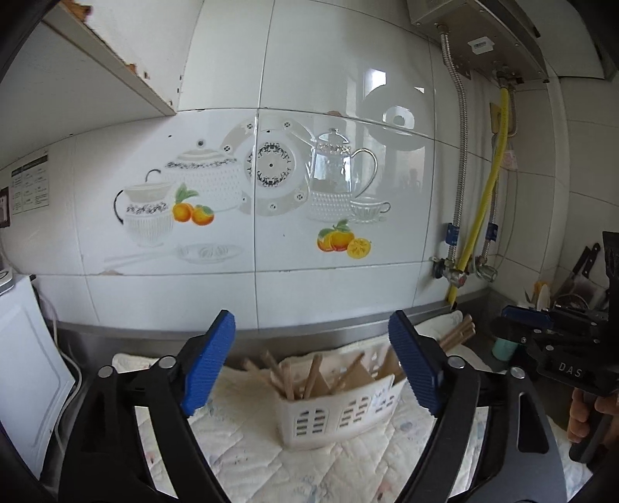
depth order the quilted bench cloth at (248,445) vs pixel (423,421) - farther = pixel (423,421)
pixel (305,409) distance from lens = 0.23 metres
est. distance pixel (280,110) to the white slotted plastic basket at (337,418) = 0.44 metres
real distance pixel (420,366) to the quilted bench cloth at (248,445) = 0.34 metres
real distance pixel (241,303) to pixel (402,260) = 0.31 metres
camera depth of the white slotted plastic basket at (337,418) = 0.26 metres
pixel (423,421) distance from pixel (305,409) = 0.24 metres
